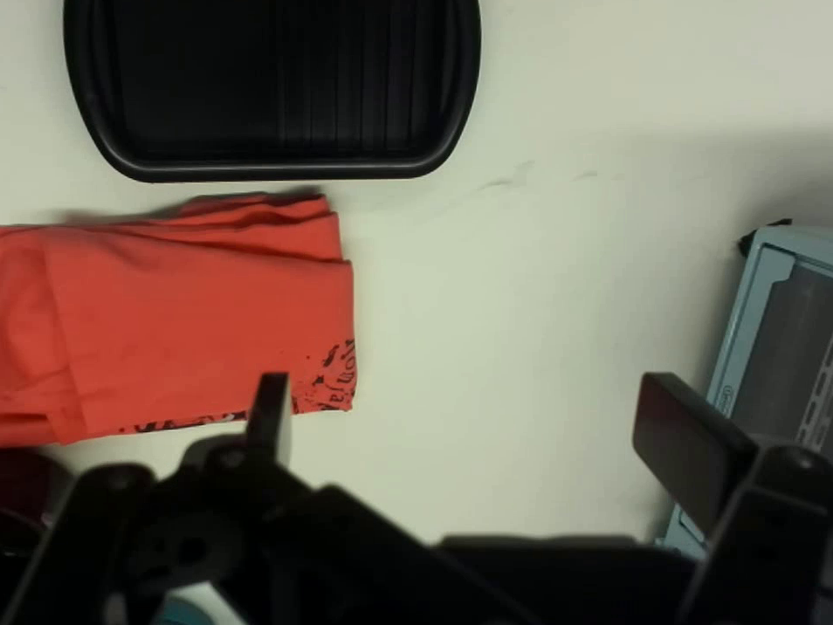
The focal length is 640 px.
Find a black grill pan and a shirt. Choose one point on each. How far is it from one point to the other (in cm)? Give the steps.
Black grill pan: pixel (271, 168), depth: about 42.8 cm
Shirt: pixel (192, 323), depth: about 46.1 cm
Offset across the image: about 12.0 cm
Depth offset = 46.1 - 42.8 = 3.3 cm
Distance = sqrt(offset across the image^2 + depth offset^2) = sqrt(12.0^2 + 3.3^2) = 12.4 cm
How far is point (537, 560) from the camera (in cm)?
9.2
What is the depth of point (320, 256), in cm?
45.6
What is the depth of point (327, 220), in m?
0.448
